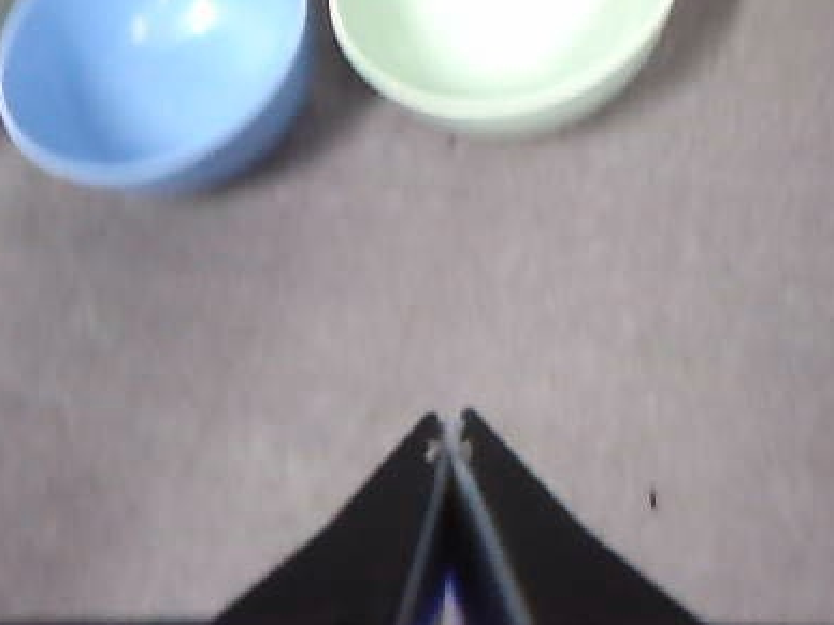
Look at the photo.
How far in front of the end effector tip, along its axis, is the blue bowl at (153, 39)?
33.5 centimetres.
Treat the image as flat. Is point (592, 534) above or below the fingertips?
Below.
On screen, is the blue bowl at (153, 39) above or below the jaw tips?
Above.
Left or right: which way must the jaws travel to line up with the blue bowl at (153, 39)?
Left.
